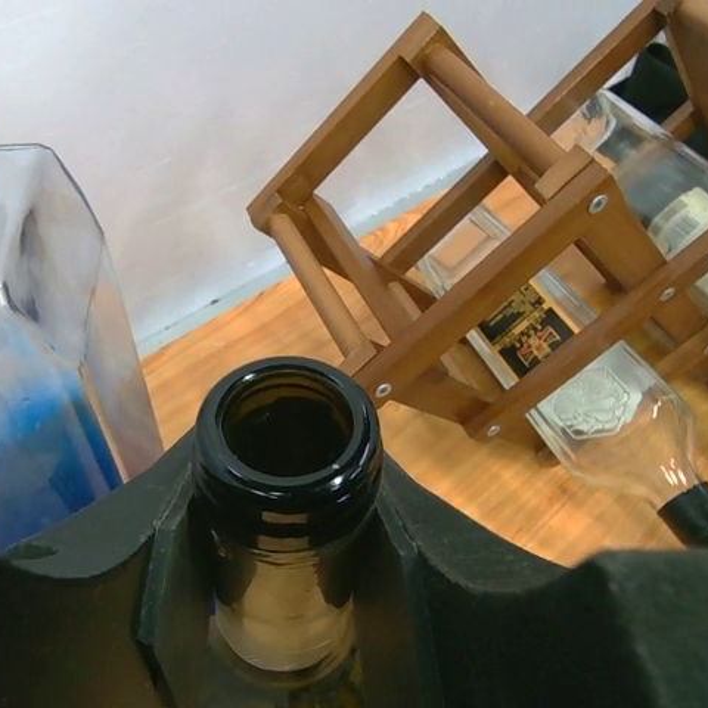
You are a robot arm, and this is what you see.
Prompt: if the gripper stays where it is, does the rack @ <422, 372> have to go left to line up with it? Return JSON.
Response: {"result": true}

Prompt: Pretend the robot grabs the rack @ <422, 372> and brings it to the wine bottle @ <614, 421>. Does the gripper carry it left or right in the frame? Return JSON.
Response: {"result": "right"}

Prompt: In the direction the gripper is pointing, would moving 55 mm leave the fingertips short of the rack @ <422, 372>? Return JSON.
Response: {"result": true}

